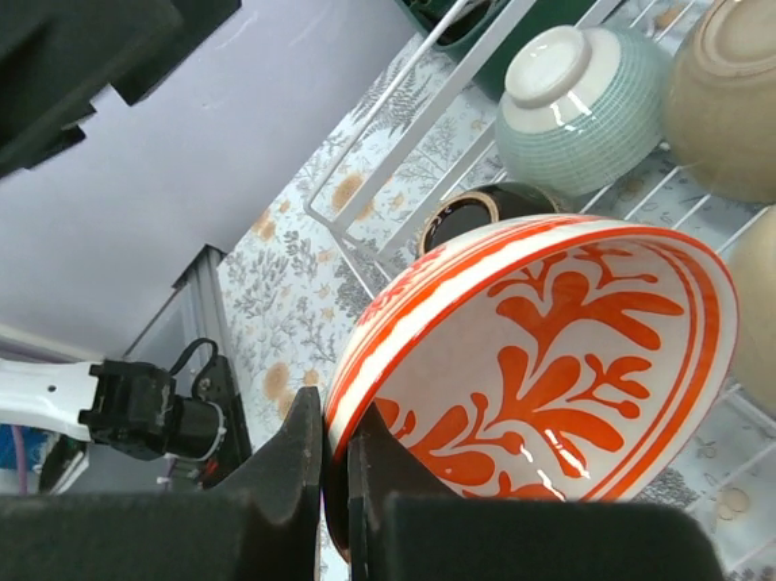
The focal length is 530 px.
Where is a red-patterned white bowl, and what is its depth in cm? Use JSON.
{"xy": [546, 357], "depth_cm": 17.2}
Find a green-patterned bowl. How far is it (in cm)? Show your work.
Position in the image: (579, 115)
Endpoints: (571, 196), (591, 29)
Size in pixels = √((591 − 571)² + (196 − 29)²) = 168 px
True size ≈ 9.2 cm
Depth = focal length × true size ÷ size in pixels = 530 × 9.2 ÷ 168 = 29.0 cm
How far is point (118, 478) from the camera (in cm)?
74.4
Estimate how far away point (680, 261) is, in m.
0.132
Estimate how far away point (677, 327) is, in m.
0.151
